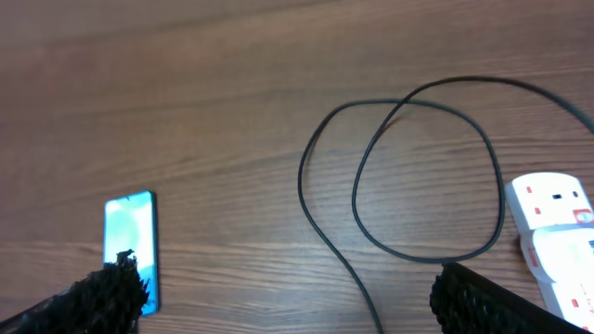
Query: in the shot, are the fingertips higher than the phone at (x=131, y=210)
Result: no
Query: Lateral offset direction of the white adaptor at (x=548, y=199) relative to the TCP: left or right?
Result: right
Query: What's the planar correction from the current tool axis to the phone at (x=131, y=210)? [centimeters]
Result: 22.5 to the left, then 15.4 down
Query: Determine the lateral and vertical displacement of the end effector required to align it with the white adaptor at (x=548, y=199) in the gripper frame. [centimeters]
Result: 25.7 to the right, then 8.6 down
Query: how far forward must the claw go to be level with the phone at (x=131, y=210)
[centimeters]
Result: 27.4
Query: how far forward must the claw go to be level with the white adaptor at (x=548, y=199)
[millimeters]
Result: 193
